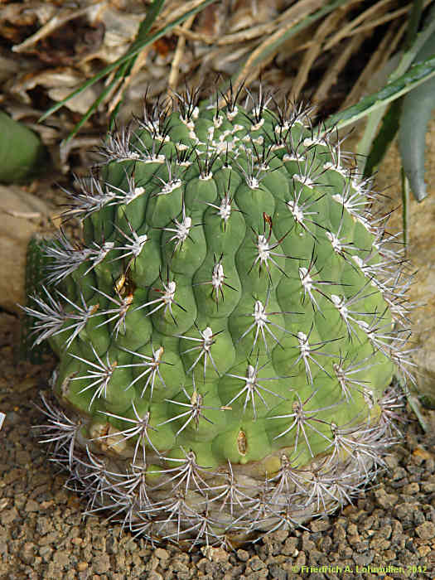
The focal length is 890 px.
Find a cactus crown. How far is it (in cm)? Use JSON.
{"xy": [221, 321], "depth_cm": 34.7}
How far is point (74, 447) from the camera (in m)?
0.38
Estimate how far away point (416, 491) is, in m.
0.40
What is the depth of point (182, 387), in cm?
34.9
